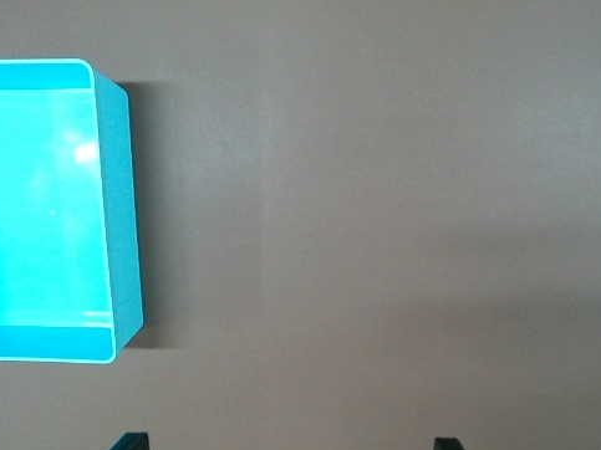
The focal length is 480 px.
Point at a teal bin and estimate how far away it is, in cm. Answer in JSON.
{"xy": [29, 249], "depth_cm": 62.4}
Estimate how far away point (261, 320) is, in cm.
62.8
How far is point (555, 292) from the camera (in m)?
0.605
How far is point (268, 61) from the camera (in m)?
0.564
